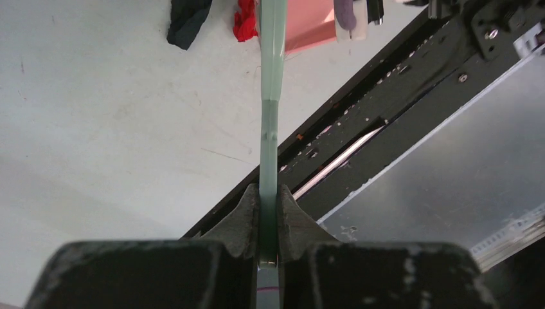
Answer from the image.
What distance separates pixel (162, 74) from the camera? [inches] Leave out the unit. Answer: 12
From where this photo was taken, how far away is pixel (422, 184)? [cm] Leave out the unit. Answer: 44
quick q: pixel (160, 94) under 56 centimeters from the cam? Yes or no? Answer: yes
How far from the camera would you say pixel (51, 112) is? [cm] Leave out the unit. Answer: 29
